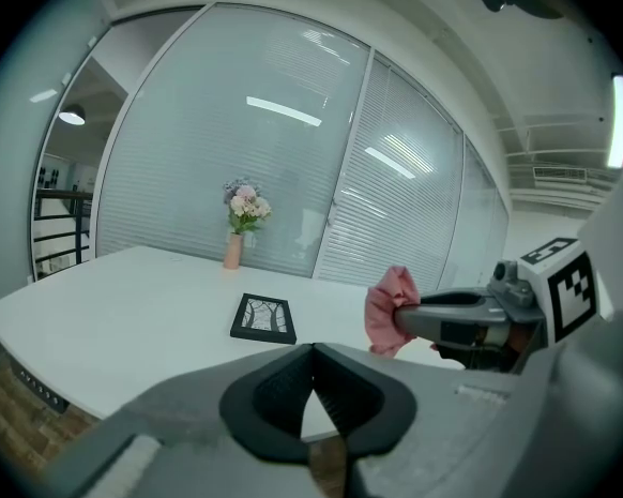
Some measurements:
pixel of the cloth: (391,308)
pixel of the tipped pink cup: no tipped pink cup visible
